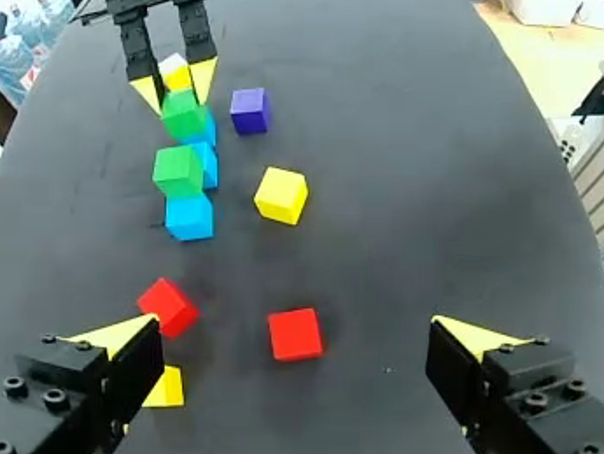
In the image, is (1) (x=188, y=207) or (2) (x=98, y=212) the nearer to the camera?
(1) (x=188, y=207)

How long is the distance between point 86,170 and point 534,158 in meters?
0.461

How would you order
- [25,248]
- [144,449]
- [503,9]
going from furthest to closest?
[503,9]
[25,248]
[144,449]

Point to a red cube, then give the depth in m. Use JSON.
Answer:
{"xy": [296, 335], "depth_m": 0.232}

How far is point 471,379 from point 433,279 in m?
0.195

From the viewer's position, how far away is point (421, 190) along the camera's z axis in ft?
0.973

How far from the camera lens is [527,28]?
144.6 cm

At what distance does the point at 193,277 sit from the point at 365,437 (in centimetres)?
18.0

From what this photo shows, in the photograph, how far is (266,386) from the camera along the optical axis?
9.72 inches

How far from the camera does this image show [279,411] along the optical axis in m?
0.239

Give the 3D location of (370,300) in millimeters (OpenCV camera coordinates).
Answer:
(50, 55, 265)

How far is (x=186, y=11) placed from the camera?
239 mm

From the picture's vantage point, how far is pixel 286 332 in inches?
9.21

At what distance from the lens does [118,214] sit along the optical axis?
323mm

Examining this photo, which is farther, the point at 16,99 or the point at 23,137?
the point at 16,99

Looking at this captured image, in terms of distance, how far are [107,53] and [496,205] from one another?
0.539 metres

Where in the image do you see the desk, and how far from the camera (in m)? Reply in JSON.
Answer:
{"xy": [419, 162], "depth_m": 0.308}

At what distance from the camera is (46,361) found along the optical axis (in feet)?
0.206

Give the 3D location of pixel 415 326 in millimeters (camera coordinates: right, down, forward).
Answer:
(82, 74, 252)
